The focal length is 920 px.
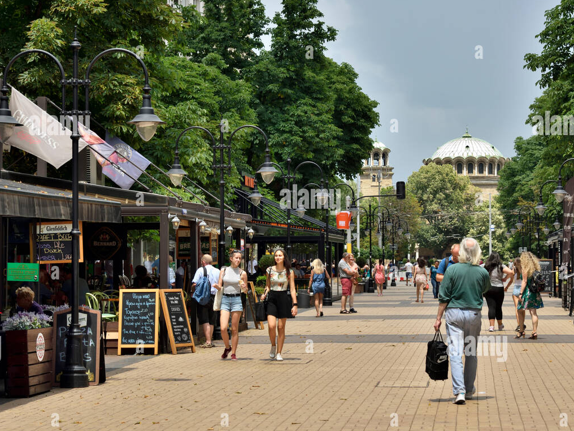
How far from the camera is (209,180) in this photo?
1389 inches

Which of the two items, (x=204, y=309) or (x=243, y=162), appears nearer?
(x=204, y=309)

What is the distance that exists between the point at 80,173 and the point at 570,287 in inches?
594

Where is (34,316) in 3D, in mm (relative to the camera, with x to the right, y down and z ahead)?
(-3199, 1277, 11688)

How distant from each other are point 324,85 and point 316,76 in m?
0.73

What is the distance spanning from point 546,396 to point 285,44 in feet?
122

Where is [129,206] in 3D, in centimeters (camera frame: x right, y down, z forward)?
(-306, -18, 1787)

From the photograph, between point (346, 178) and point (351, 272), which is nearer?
point (351, 272)

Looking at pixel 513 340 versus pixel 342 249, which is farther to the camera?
pixel 342 249

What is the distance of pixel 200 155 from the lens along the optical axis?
102ft

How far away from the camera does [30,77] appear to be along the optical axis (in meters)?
24.2

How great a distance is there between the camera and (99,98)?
25631 mm

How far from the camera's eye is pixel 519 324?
18876 millimetres

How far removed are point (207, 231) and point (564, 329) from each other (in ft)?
31.2

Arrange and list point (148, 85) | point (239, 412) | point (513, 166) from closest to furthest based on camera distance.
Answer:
1. point (239, 412)
2. point (148, 85)
3. point (513, 166)

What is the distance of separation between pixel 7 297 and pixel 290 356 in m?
6.28

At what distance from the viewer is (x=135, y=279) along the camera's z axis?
21.7 metres

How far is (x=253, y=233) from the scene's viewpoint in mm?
37446

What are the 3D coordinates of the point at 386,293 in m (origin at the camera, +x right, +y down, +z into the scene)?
(5.08, 4.01, 46.84)

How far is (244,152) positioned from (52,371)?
3336 cm

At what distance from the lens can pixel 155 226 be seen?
21.9 meters

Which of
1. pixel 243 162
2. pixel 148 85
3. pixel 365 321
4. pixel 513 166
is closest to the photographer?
pixel 148 85

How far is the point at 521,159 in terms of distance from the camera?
73.0 m
